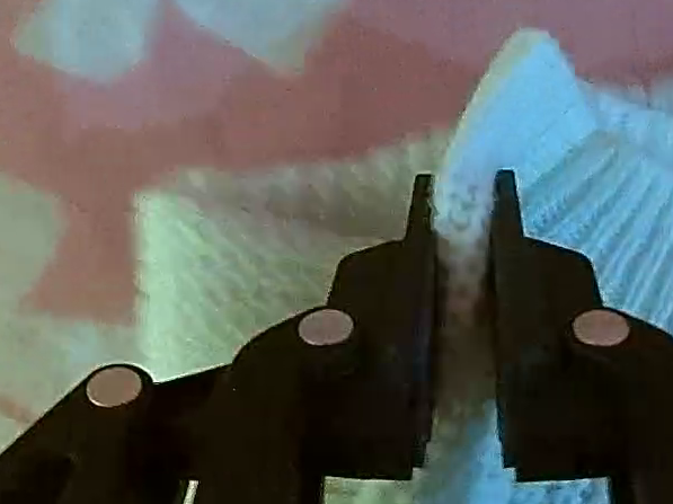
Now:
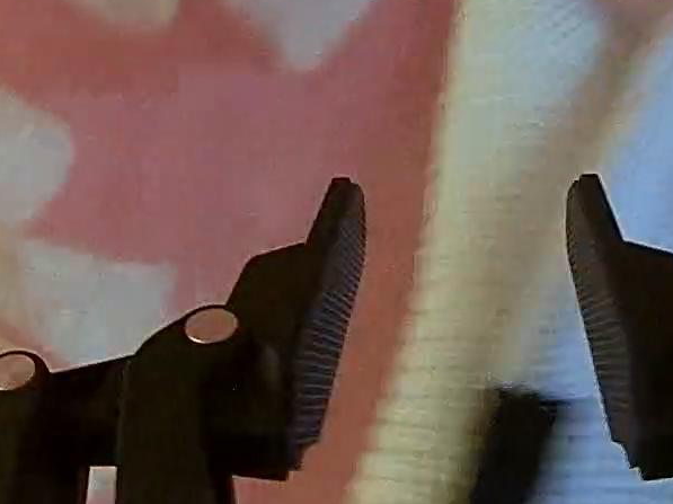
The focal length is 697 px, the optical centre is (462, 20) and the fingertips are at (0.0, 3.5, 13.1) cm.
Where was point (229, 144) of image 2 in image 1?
[222, 168]
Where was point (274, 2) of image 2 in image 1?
[244, 11]
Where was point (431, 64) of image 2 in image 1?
[423, 34]
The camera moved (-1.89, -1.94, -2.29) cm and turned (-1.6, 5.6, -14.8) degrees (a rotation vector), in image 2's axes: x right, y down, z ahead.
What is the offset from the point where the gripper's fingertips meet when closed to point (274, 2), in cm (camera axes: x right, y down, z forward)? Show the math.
Same point in image 1: (244, 11)
Lens distortion: small
Without the rotation = (244, 11) rotated by (1.6, -5.6, 14.8) degrees = (179, -75)
Disparity in x = 179 − 274 = -95 px
Pixels from centre = 179 − 462 = -283 px
Depth = (focal length × move right − pixels from centre × move ahead) ÷ disparity = (697 × (-1.89) − (-283) × (-2.29)) ÷ (-95) = (-1317.33 − 648.07) ÷ (-95) = -1965.4 ÷ (-95) = 20.7 cm
Right of the camera = (x − centre x) × depth ÷ focal length = (274 − 462) × 20.7 ÷ 697 = -5.6 cm
Down from the camera = (y − centre y) × depth ÷ focal length = (2 − 20) × 20.7 ÷ 697 = -0.5 cm
Offset = (right, down, depth) − fingertips = (-5.6, -0.5, 20.7) − (0.0, 3.5, 13.1) = (-5.6, -4.0, 7.6) cm
If I closed now, would that point be between the fingertips? no
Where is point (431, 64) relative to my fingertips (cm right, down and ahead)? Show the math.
Same point in image 1: (423, 34)
Lens distortion: small
Without the rotation = (423, 34) rotated by (1.6, -5.6, 14.8) degrees = (355, -5)
Disparity in x = 355 − 431 = -76 px
Pixels from centre = 355 − 462 = -107 px
Depth = (focal length × move right − pixels from centre × move ahead) ÷ disparity = (697 × (-1.89) − (-107) × (-2.29)) ÷ (-76) = (-1317.33 − 245.03) ÷ (-76) = -1562.36 ÷ (-76) = 20.6 cm
Right of the camera = (x − centre x) × depth ÷ focal length = (431 − 462) × 20.6 ÷ 697 = -0.9 cm
Down from the camera = (y − centre y) × depth ÷ focal length = (64 − 20) × 20.6 ÷ 697 = 1.3 cm
Offset = (right, down, depth) − fingertips = (-0.9, 1.3, 20.6) − (0.0, 3.5, 13.1) = (-0.9, -2.2, 7.5) cm
If I closed now, would that point be between the fingertips? no
